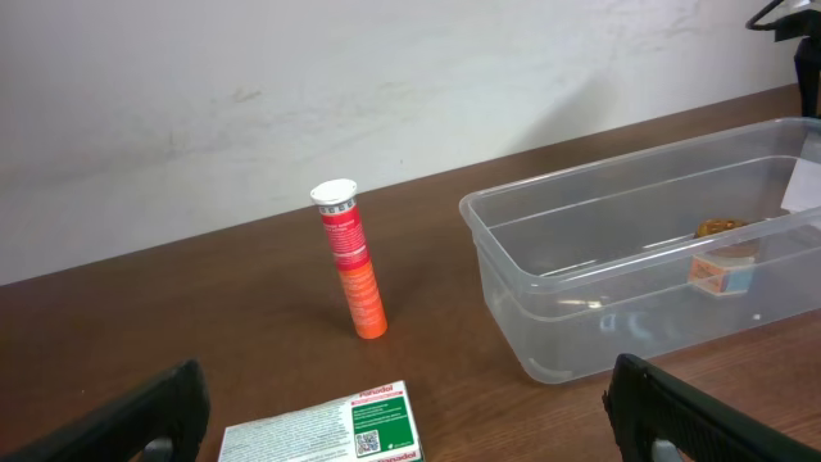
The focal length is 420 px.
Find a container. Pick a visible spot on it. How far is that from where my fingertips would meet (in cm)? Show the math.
Where the fingertips would meet: at (407, 379), depth ≈ 9.5 cm
Container: at (588, 244), depth ≈ 38.6 cm
Forward = object depth − fingertip depth = 38.6 − 9.5 = 29.1 cm
Right of the fingertips ≈ 16.4 cm
Down from the fingertips ≈ -2.2 cm
Straight-line distance = √(forward² + right² + down²) = √(29.1² + 16.4² + (-2.2)²) = 33.5 cm
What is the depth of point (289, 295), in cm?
43.8
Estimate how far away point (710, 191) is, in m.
0.392
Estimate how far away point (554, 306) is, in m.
0.243
